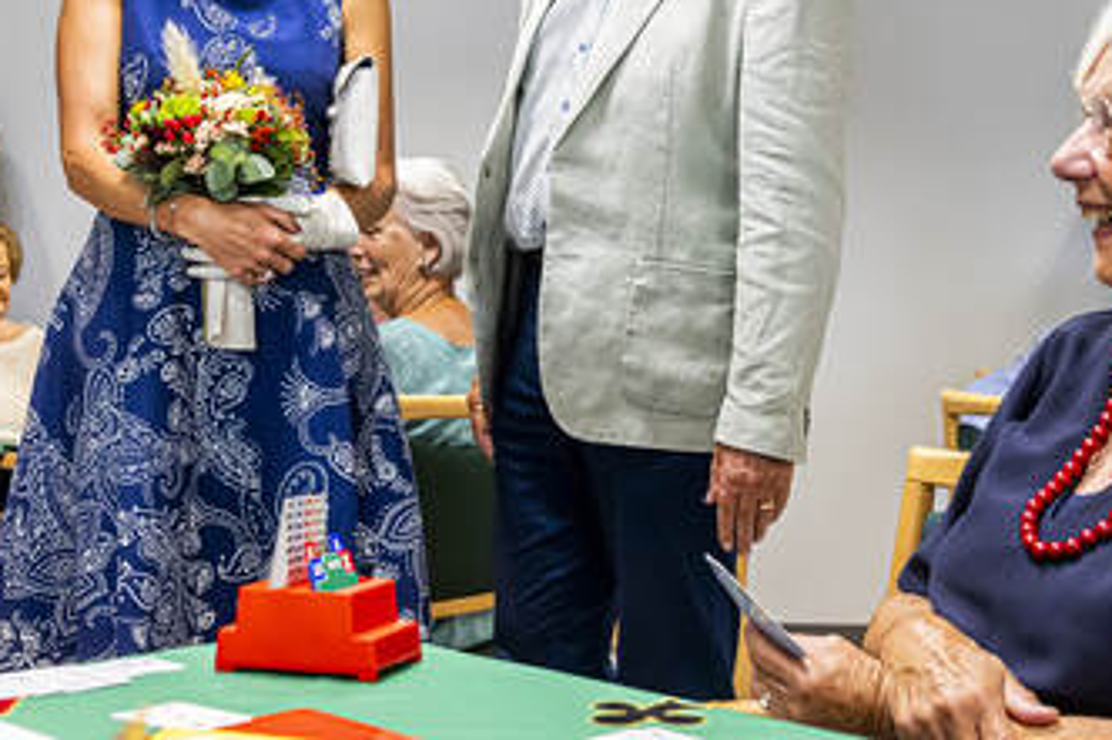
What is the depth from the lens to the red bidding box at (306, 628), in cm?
168.9
